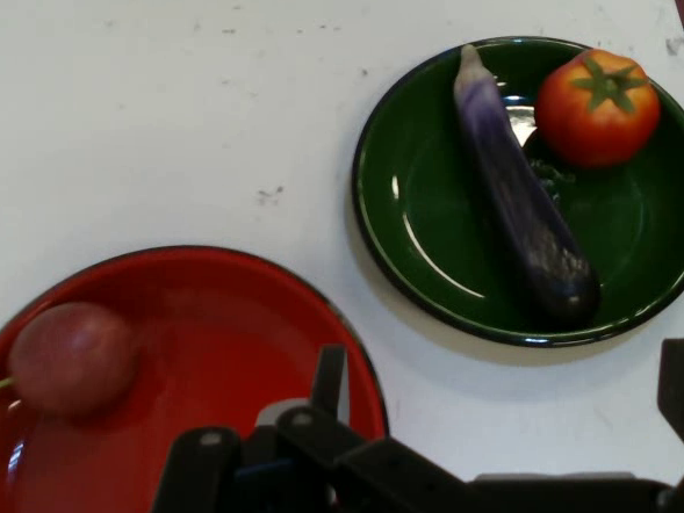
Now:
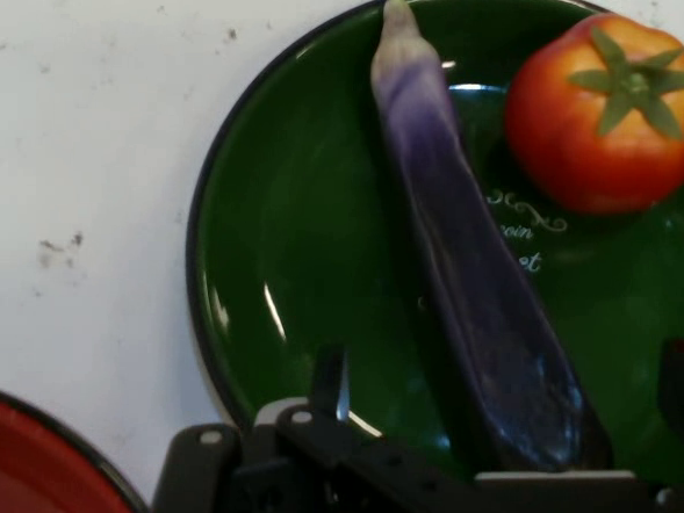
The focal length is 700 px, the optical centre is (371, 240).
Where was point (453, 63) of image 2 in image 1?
[504, 83]
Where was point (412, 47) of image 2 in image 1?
[479, 72]
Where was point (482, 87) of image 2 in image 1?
[521, 98]
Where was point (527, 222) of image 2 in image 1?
[551, 176]
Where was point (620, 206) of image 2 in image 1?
[605, 157]
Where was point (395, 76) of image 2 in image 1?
[469, 88]
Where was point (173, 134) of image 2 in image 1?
[332, 130]
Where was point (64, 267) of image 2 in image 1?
[273, 205]
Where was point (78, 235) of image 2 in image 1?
[279, 187]
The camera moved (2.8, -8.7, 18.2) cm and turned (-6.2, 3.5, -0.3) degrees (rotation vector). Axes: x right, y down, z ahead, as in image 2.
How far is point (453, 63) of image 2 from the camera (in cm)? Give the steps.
In image 1: (504, 83)
Lens distortion: small
Corrected for the turn = (504, 83) rotated by (6.2, -3.5, 0.3) degrees = (465, 4)
Disparity in y = 4 - 63 = -59 px
Pixels from centre = 4 - 240 = -236 px
Depth = (focal length · move down - pixels from centre · move ahead) / disparity = (700 · (-8.7) - (-236) · 18.2) / (-59) = (-6090 - (-4295.2)) / (-59) = -1794.8 / (-59) = 30.4 cm
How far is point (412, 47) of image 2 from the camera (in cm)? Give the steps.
In image 1: (479, 72)
Lens distortion: small
Corrected for the turn = (479, 72) rotated by (6.2, -3.5, 0.3) degrees = (439, -8)
Disparity in y = -8 - 47 = -55 px
Pixels from centre = -8 - 240 = -248 px
Depth = (focal length · move down - pixels from centre · move ahead) / disparity = (700 · (-8.7) - (-248) · 18.2) / (-55) = (-6090 - (-4513.6)) / (-55) = -1576.4 / (-55) = 28.7 cm
